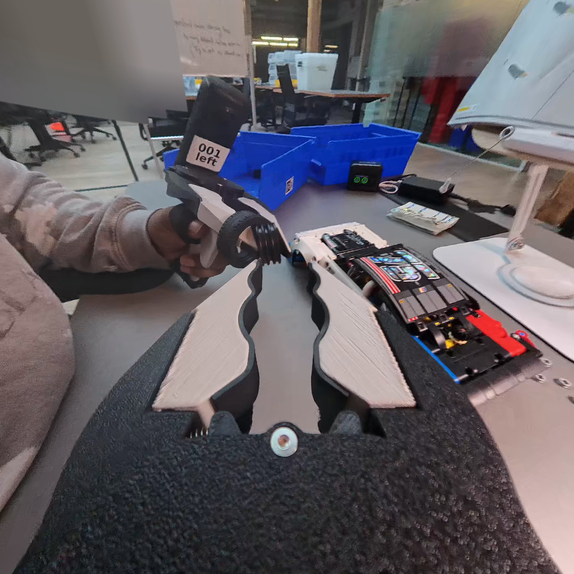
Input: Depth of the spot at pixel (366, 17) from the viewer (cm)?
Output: 454.6 cm
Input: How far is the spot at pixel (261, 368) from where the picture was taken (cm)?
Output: 23.0 cm
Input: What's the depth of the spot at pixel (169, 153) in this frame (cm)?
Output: 46.9 cm
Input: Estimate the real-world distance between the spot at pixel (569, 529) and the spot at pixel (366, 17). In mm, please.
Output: 6964 mm
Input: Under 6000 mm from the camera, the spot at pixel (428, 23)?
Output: yes
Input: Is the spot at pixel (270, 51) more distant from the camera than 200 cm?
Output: yes
